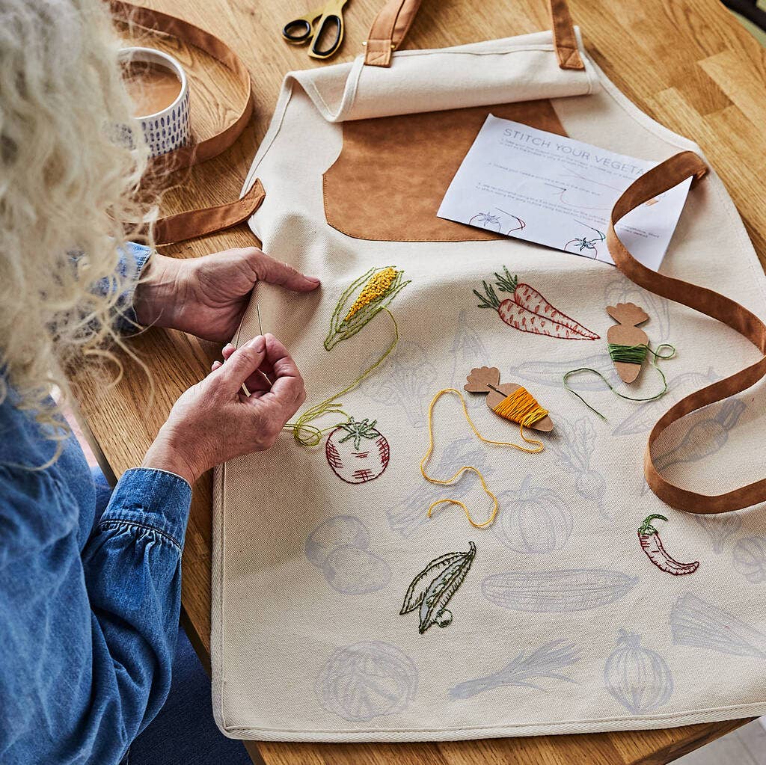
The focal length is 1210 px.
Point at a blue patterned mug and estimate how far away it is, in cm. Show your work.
Position in the image: (161, 115)
Edge pixels: (144, 48), (173, 150)
Size in the image = √((173 - 144)² + (150 - 48)²) = 106 px
Physical size ≈ 10.8 cm
Depth = focal length · physical size / size in the image = 1210 · 10.8 / 106 = 123.3 cm
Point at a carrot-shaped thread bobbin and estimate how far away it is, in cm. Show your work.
Position in the image: (509, 400)
Edge pixels: (471, 372), (550, 431)
Size in the image = √((550 - 471)² + (431 - 372)²) = 99 px
Physical size ≈ 9.0 cm
Depth = focal length · physical size / size in the image = 1210 · 9.0 / 99 = 110.0 cm
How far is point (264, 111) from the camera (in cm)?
131.3
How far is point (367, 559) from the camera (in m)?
1.045
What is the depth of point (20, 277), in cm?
83.9
